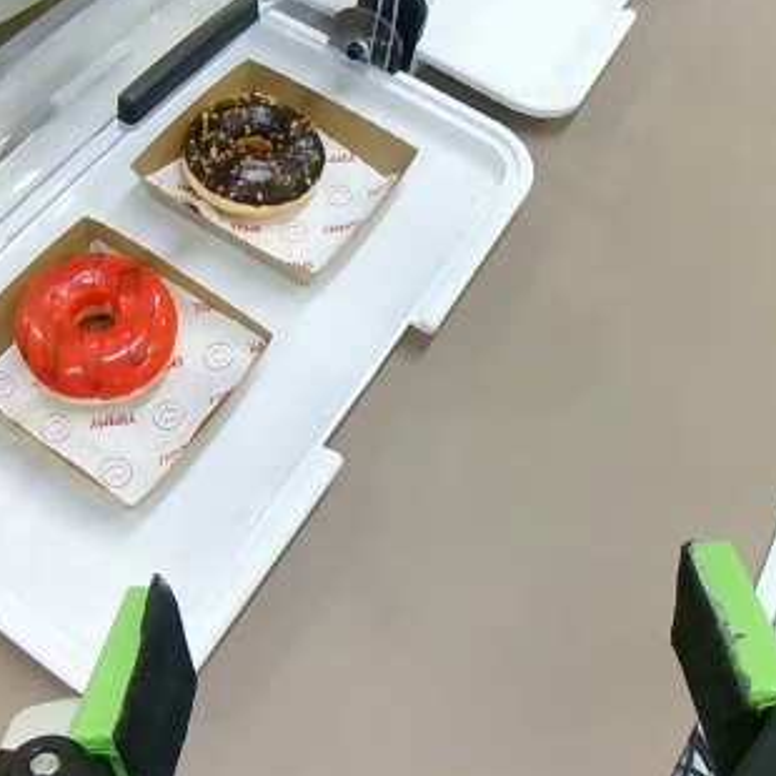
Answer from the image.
<question>To shift a zoomed-in viewing window from the red-glazed donut at (96, 319) over to the chocolate donut at (254, 153), would the window move right or left?
(A) right (B) left</question>
<answer>A</answer>
<question>If this photo were rotated a quarter turn clockwise, which part would the white tray at (46, 549) end up in, bottom or top?
(A) bottom (B) top</question>
<answer>B</answer>
<question>Looking from the camera, where would a wedge on the red-glazed donut at (96, 319) stop it from drifting sideways into the chocolate donut at (254, 153), right or left?
(A) left (B) right</question>
<answer>B</answer>
